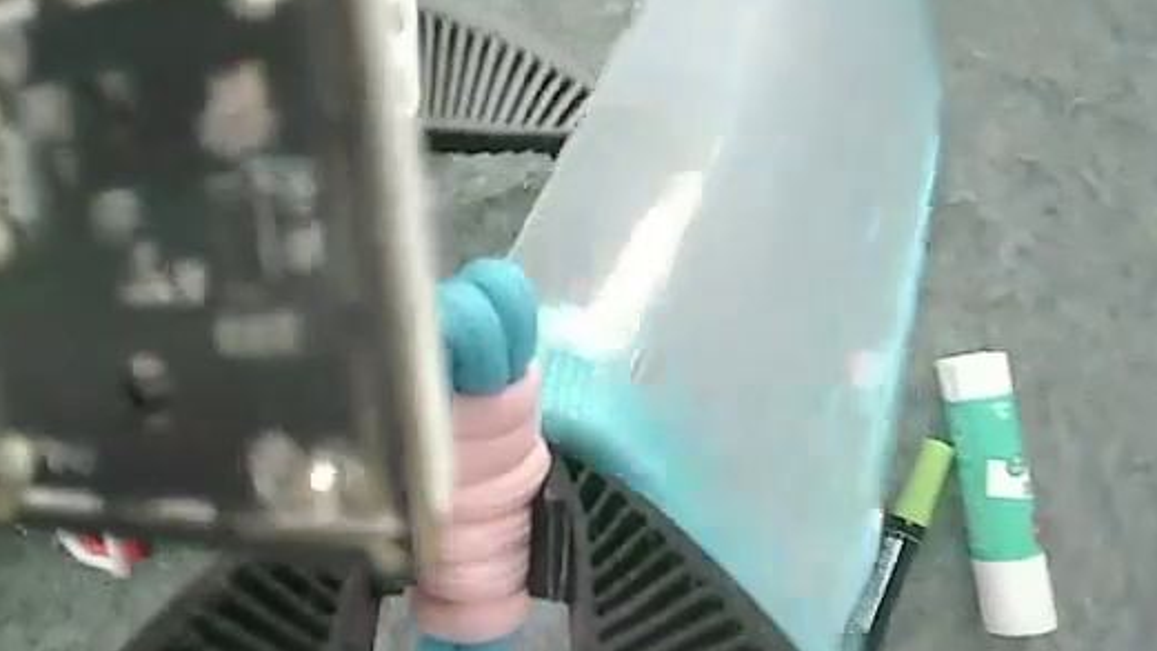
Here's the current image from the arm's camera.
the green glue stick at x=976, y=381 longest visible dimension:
0.081m
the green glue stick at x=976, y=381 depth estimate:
0.293m
